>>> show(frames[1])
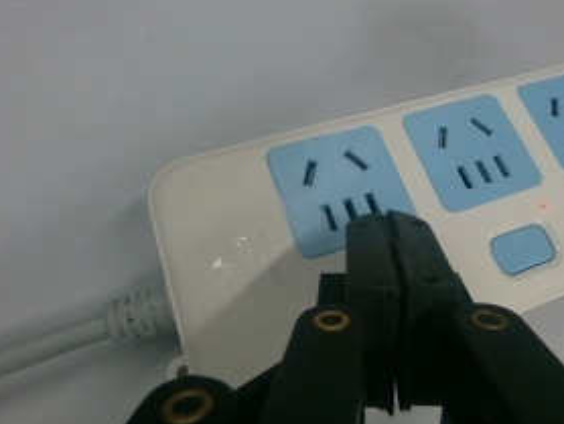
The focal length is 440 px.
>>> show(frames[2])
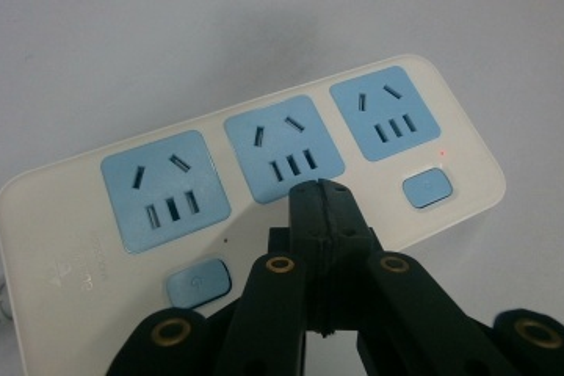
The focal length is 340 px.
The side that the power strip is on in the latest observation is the left.
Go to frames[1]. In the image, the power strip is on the right.
